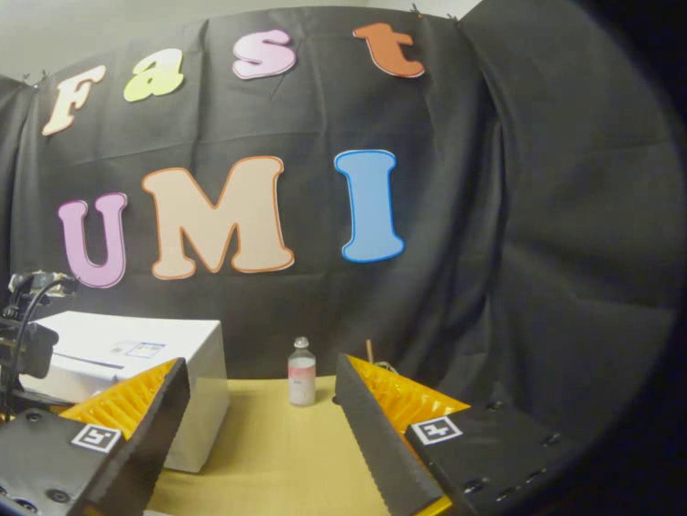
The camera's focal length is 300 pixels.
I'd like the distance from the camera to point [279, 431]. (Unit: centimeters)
48 centimeters
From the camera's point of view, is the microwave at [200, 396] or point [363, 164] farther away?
point [363, 164]
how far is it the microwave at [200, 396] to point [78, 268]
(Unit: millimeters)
650 millimeters
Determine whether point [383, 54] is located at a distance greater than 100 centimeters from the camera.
no
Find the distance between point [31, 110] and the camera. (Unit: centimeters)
51 centimeters
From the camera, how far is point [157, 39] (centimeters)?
60 centimeters
